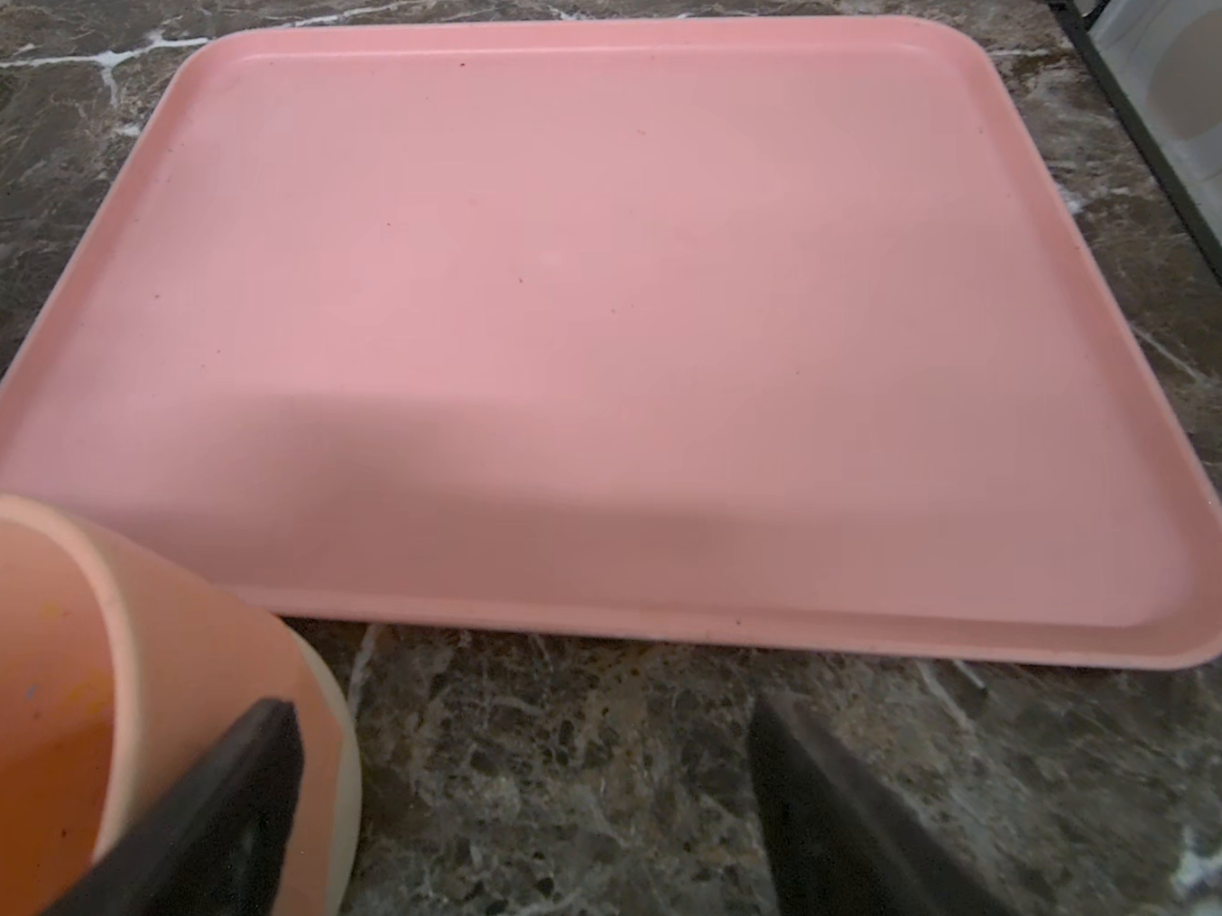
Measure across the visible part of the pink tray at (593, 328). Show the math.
Actual span ~ 38.0 cm
Edge pixels: (57, 285), (1137, 350)
Span in pixels = sqrt((1137 - 57)**2 + (350 - 285)**2) = 1082 px
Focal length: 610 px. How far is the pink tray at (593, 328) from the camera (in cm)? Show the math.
Depth = focal length * actual span / span in pixels = 610 * 38.0 / 1082 = 21.4 cm
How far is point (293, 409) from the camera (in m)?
0.213
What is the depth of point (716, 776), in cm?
15.5
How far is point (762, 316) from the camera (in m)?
0.221
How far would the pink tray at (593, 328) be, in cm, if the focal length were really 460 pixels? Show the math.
Depth = focal length * actual span / span in pixels = 460 * 38.0 / 1082 = 16.2 cm
